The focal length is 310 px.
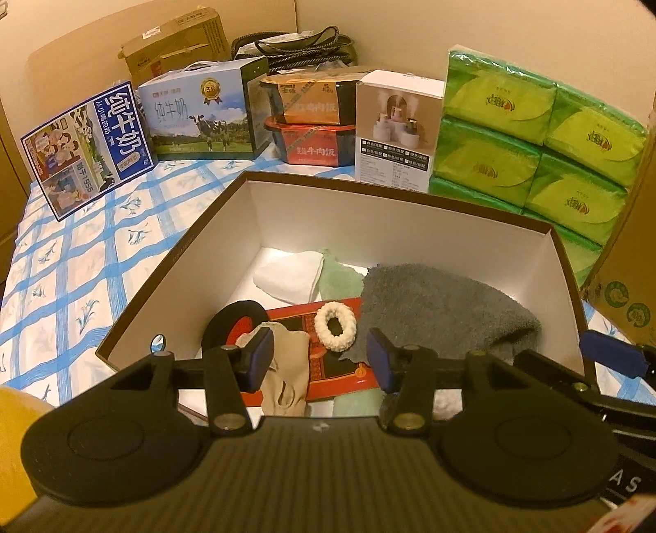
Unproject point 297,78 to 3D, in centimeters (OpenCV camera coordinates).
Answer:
(-4.0, -31.7, 46.7)

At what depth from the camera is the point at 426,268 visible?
12.48 inches

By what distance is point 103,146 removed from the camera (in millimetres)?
517

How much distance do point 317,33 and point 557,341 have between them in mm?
1377

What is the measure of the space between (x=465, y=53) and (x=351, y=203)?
23.4 cm

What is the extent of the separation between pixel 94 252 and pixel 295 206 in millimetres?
375

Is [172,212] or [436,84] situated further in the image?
[172,212]

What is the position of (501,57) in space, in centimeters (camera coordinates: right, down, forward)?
(55.6, -62.1, 66.1)

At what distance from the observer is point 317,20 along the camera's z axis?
1.165 m

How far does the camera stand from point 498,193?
1.099ft

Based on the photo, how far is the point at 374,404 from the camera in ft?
0.793

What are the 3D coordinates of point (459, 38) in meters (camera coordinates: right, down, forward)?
(0.459, -0.725, 0.732)

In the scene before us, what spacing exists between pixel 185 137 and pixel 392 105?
0.461 metres

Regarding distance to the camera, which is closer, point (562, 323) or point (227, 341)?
point (562, 323)

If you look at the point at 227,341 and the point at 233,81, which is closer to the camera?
the point at 227,341

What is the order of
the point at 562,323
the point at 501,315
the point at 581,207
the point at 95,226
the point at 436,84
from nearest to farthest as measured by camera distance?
the point at 562,323 < the point at 501,315 < the point at 581,207 < the point at 436,84 < the point at 95,226

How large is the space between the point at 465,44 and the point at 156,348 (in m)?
1.112

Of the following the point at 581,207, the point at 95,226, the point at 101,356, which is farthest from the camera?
the point at 95,226

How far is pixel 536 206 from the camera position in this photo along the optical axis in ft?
1.015

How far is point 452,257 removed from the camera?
316 millimetres

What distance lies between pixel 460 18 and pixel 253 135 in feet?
2.624

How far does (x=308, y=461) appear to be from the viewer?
4.9 centimetres

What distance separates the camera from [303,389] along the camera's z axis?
0.817 feet
